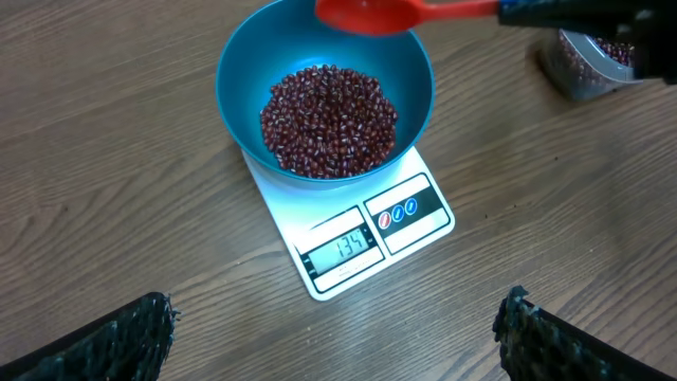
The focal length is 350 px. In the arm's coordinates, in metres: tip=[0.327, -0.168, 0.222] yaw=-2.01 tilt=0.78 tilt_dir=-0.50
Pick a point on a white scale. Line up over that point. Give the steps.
White scale: at (353, 225)
Where the gripper would land: (323, 309)
Error right in the picture ≈ 0.025 m
Error up in the picture ≈ 0.073 m
Picture right, in the arm's axes = (cos(yaw), sin(yaw)) = (cos(-2.01), sin(-2.01)) = (-0.425, -0.905)
Picture up, in the arm's axes = (-sin(yaw), cos(yaw)) = (0.905, -0.425)
Move = error right · picture right + error up · picture up = 0.025 · (-0.425, -0.905) + 0.073 · (0.905, -0.425) = (0.055, -0.054) m
New position = tip + move = (0.327, -0.168) + (0.055, -0.054) = (0.382, -0.222) m
Distance to move = √(0.055² + (-0.054)²) = 0.077 m
Already lined up (within 0.02 m)? 0.077 ≥ 0.02, so no
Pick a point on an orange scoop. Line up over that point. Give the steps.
Orange scoop: at (377, 17)
Where the gripper would land: (323, 309)
Error right in the picture ≈ 0.027 m
Error up in the picture ≈ 0.175 m
Picture right, in the arm's axes = (cos(yaw), sin(yaw)) = (cos(-2.01), sin(-2.01)) = (-0.425, -0.905)
Picture up, in the arm's axes = (-sin(yaw), cos(yaw)) = (0.905, -0.425)
Move = error right · picture right + error up · picture up = 0.027 · (-0.425, -0.905) + 0.175 · (0.905, -0.425) = (0.147, -0.099) m
New position = tip + move = (0.327, -0.168) + (0.147, -0.099) = (0.474, -0.267) m
Distance to move = √(0.147² + (-0.099)²) = 0.177 m
Already lined up (within 0.02 m)? 0.177 ≥ 0.02, so no
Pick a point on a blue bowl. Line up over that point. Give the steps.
Blue bowl: at (280, 42)
Where the gripper would land: (323, 309)
Error right in the picture ≈ -0.046 m
Error up in the picture ≈ 0.229 m
Picture right, in the arm's axes = (cos(yaw), sin(yaw)) = (cos(-2.01), sin(-2.01)) = (-0.425, -0.905)
Picture up, in the arm's axes = (-sin(yaw), cos(yaw)) = (0.905, -0.425)
Move = error right · picture right + error up · picture up = -0.046 · (-0.425, -0.905) + 0.229 · (0.905, -0.425) = (0.227, -0.056) m
New position = tip + move = (0.327, -0.168) + (0.227, -0.056) = (0.554, -0.224) m
Distance to move = √(0.227² + (-0.056)²) = 0.234 m
Already lined up (within 0.02 m)? 0.234 ≥ 0.02, so no
